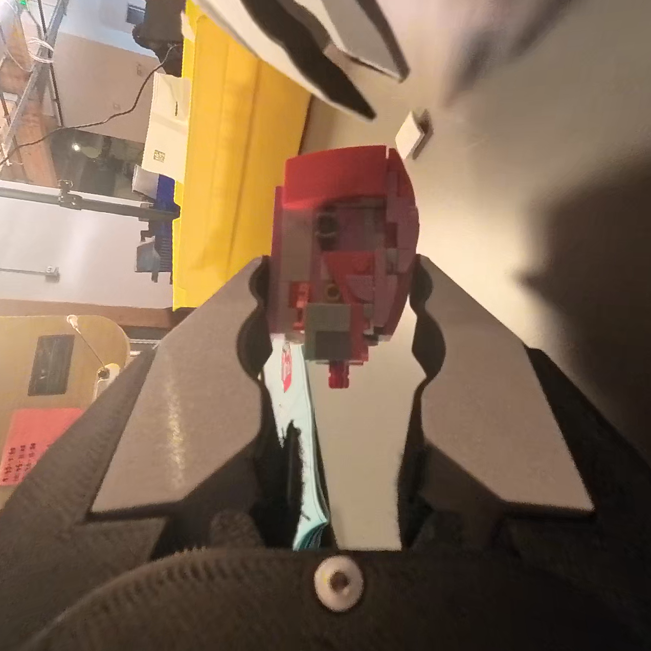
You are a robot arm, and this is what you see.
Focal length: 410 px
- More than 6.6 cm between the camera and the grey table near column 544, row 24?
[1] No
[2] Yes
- 2
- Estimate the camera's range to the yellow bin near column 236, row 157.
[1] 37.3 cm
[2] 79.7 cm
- 1
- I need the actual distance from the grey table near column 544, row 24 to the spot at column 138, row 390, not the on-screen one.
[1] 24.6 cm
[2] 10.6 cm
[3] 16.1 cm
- 3
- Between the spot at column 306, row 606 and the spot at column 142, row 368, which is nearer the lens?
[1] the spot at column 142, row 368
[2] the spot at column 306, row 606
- 2
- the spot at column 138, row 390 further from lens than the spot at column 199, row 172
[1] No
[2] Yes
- 1
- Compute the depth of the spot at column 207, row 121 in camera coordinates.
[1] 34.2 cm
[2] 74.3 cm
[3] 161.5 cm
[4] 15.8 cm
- 1
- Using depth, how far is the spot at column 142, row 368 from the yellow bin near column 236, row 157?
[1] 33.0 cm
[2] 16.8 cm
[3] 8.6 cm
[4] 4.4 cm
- 1
